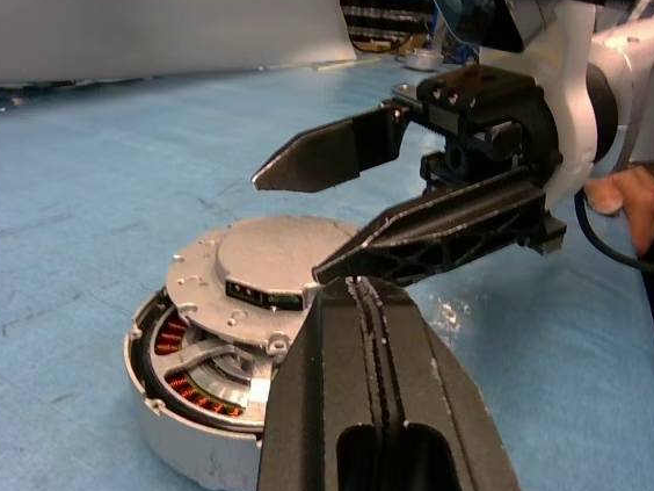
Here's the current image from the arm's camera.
Q: Does the motor housing seen at (195, 440) appear deeper in the image than the spot at pixel (453, 168)? Reply YES or NO.
A: NO
Q: If you measured from the camera, would the spot at pixel (197, 110) or the spot at pixel (357, 69) be closer? Answer in a sentence.
A: I'd say the spot at pixel (197, 110).
Q: Is the spot at pixel (171, 211) more in the foreground than the spot at pixel (444, 242)? Reply YES or NO.
A: NO
Q: Looking at this photo, is the spot at pixel (494, 453) farther from the camera than the spot at pixel (59, 484)? Reply YES or NO.
A: NO
